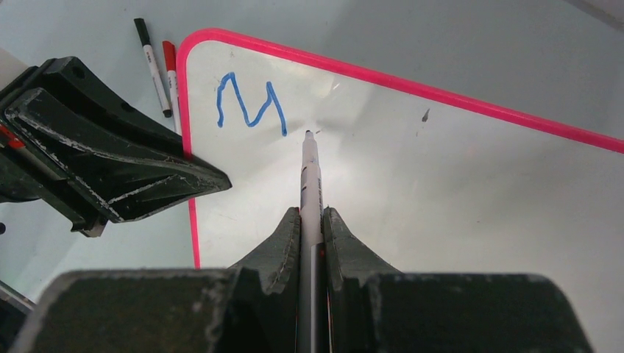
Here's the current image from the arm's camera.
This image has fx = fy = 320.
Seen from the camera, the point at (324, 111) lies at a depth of 19 centimetres.
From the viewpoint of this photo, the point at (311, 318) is 9 centimetres away.
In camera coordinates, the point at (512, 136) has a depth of 18 centimetres.
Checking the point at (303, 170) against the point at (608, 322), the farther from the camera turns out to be the point at (608, 322).
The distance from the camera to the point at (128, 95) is 41 centimetres.
